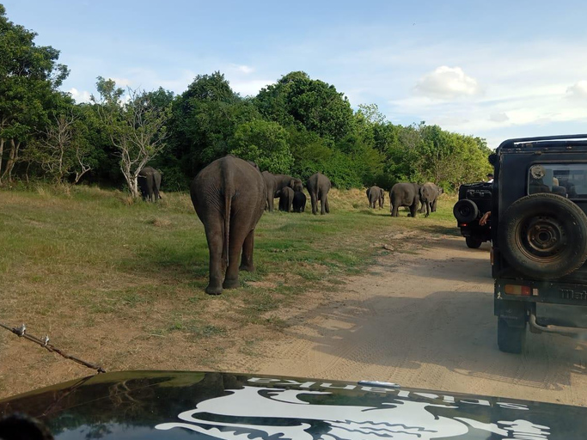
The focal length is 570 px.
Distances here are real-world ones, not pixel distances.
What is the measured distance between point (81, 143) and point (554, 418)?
28.9 meters

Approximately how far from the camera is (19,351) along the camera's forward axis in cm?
565

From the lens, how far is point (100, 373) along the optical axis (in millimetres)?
2872

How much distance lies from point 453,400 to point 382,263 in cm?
1067

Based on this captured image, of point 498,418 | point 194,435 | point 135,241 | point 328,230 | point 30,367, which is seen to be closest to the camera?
point 194,435

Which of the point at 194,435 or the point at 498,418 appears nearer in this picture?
the point at 194,435

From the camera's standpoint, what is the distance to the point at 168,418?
6.42 ft

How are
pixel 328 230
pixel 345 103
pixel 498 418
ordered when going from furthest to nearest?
1. pixel 345 103
2. pixel 328 230
3. pixel 498 418

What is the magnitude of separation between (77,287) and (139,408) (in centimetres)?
650

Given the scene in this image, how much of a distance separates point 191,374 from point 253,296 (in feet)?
20.1

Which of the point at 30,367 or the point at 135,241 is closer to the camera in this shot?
the point at 30,367

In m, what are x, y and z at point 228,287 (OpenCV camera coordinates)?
(-1.03, 1.07, 9.07)

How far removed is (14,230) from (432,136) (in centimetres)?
5049

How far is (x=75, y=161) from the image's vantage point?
30194 mm

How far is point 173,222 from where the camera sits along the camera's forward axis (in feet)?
56.8

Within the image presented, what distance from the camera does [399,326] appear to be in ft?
25.0

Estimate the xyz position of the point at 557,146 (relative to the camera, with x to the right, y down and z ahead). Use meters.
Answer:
(2.77, -0.77, 6.04)

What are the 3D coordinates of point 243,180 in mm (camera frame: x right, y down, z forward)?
(-804, -644, 9257)

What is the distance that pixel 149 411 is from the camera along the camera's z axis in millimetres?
2043

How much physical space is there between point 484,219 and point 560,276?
95.2 inches

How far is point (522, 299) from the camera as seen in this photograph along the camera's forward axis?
5873mm

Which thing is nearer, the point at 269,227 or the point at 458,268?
the point at 458,268

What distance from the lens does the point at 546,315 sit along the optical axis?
6057mm
